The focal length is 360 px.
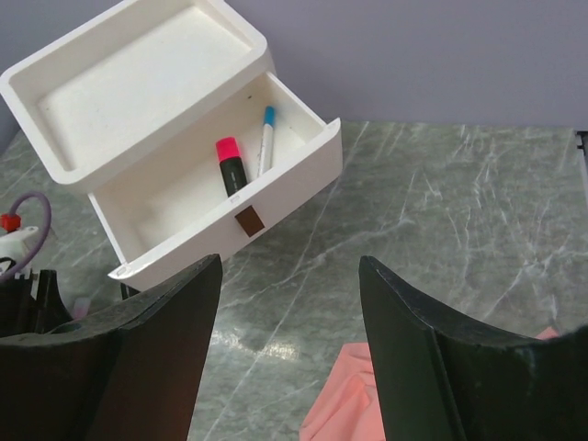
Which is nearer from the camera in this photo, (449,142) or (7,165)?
(449,142)

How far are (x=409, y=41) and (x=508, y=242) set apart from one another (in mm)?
316

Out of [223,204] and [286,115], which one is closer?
[223,204]

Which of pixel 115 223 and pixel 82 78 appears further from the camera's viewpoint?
pixel 82 78

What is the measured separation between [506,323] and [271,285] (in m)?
0.318

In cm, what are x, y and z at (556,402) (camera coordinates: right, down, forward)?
(2.7, 1.9, 3.8)

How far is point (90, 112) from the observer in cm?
41.8

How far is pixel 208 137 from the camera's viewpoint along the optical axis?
450 mm

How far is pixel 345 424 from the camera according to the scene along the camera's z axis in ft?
1.358

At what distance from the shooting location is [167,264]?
1.127 feet

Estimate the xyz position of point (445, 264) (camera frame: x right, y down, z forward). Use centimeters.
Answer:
(20.2, 6.4, 50.6)

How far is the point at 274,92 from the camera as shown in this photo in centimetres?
42.8

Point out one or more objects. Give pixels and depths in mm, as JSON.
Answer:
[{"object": "red-and-black marker", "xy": [230, 165], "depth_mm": 426}, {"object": "blue-capped white pen", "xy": [266, 139], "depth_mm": 446}]

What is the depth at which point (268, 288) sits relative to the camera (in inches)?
21.03

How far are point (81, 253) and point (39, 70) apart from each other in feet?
1.035

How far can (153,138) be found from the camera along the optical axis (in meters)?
0.377

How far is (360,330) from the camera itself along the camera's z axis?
48.4 cm

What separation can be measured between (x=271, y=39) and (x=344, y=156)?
0.715ft
